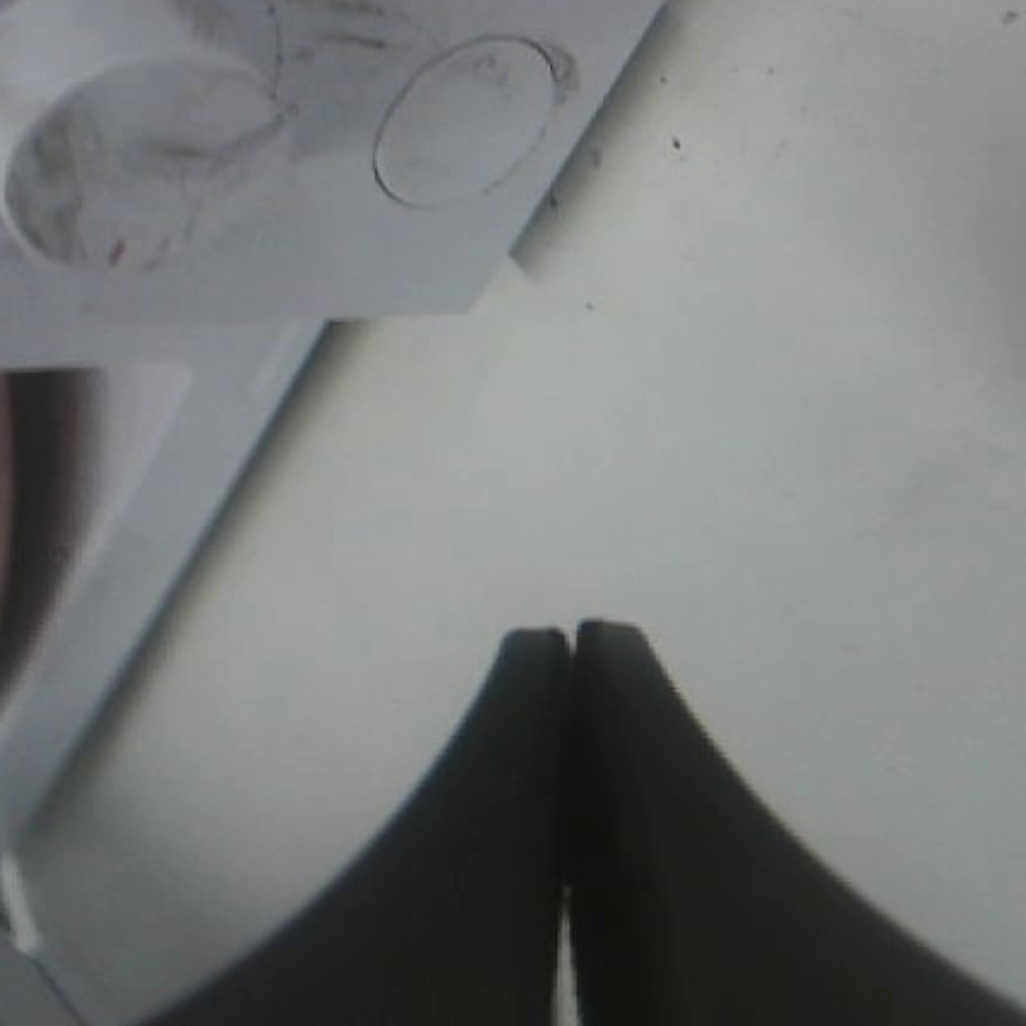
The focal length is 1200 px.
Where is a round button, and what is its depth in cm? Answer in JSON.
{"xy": [472, 118], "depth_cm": 20.2}
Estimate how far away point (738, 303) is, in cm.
22.4
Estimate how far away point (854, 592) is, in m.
0.21
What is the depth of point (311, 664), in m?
0.33
